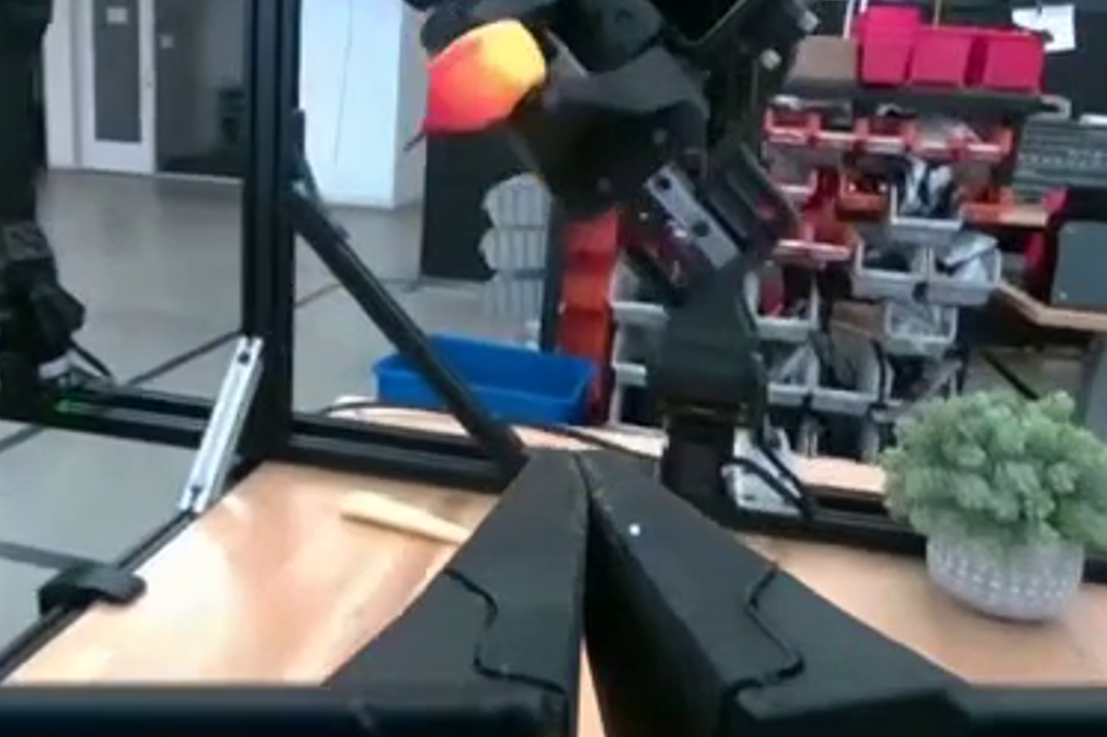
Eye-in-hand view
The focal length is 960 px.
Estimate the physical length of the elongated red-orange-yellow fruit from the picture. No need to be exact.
37mm
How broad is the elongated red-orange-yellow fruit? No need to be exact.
24mm
